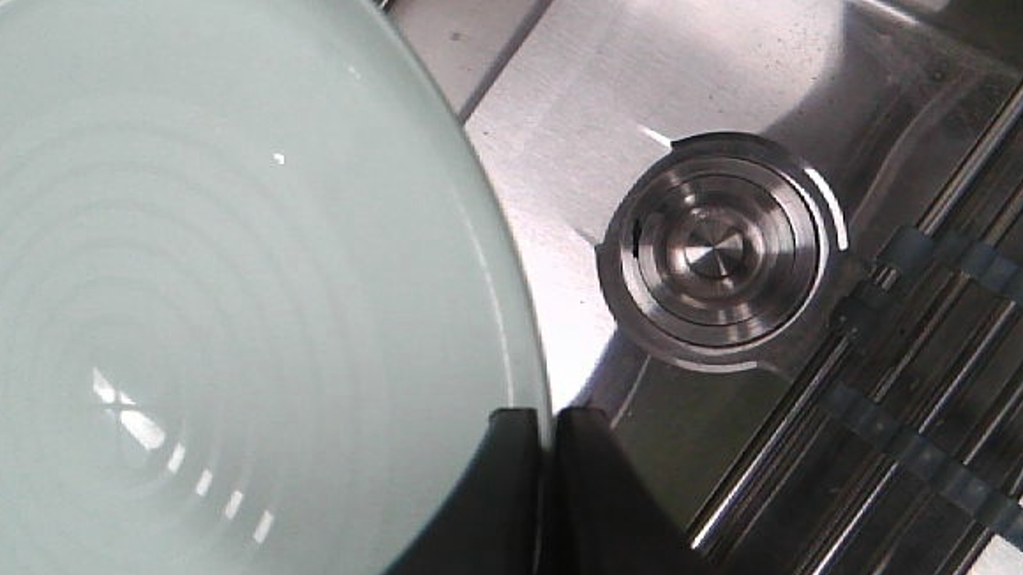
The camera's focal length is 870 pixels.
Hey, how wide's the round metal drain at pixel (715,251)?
~0.12 m
